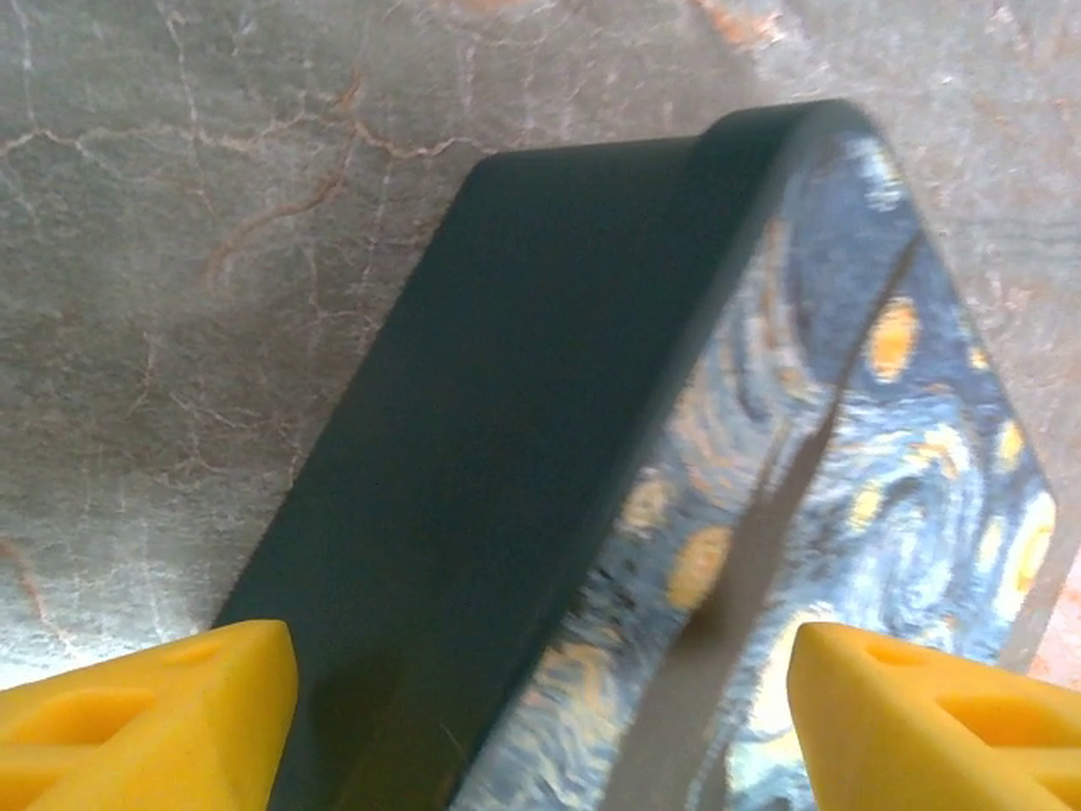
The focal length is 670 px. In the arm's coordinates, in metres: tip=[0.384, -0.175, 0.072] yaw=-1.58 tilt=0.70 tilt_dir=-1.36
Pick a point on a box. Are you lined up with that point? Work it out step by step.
Box: at (558, 507)
Going straight down, the gripper lands at: (540, 653)
Gap right in the image ~ -0.004 m
Gap up in the image ~ 0.027 m
Image right, in the arm's axes = (cos(yaw), sin(yaw)) = (cos(-1.58), sin(-1.58)) = (-0.009, -1.000)
Image up, in the arm's axes = (-sin(yaw), cos(yaw)) = (1.000, -0.009)
Move = gap right * image right + gap up * image up = -0.004 * (-0.009, -1.000) + 0.027 * (1.000, -0.009) = (0.027, 0.004) m
Target = tip + move = (0.384, -0.175) + (0.027, 0.004) = (0.411, -0.171) m
Length of the move = sqrt(0.027**2 + 0.004**2) = 0.027 m
Lined up (within 0.02 m)? 0.027 >= 0.02, so no
